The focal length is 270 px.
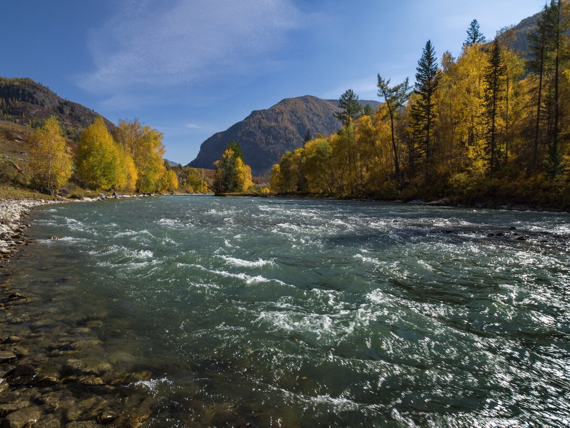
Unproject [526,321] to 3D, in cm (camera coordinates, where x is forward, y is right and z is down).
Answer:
(518, 459, 204)

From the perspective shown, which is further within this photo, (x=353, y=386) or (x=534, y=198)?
(x=534, y=198)

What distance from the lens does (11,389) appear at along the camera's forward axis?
121 inches

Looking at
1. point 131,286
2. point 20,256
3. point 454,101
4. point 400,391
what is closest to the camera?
point 400,391

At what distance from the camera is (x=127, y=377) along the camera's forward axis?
347 centimetres

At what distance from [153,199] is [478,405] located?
49.7 m

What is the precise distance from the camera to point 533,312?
5477 millimetres

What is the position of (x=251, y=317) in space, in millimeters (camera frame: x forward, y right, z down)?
(5269, -670, 2038)

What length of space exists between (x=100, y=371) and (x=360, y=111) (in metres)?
69.3

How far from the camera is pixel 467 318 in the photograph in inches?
209

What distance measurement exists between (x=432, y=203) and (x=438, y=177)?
19.8 ft

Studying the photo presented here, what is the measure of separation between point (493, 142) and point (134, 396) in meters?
36.4

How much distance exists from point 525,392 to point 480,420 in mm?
971

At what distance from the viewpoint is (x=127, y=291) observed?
6413 millimetres

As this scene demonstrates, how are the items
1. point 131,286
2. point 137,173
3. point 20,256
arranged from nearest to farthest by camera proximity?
point 131,286
point 20,256
point 137,173

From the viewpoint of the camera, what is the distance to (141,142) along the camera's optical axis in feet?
195

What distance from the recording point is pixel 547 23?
26.2 metres

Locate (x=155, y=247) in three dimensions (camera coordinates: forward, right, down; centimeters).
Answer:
(1050, -515, 134)

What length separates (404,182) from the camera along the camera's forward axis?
41.4 m

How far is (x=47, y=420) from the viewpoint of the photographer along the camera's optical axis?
2665mm

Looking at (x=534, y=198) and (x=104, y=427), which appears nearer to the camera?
(x=104, y=427)

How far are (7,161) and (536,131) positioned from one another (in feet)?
220

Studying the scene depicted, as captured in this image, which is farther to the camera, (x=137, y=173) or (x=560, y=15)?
(x=137, y=173)
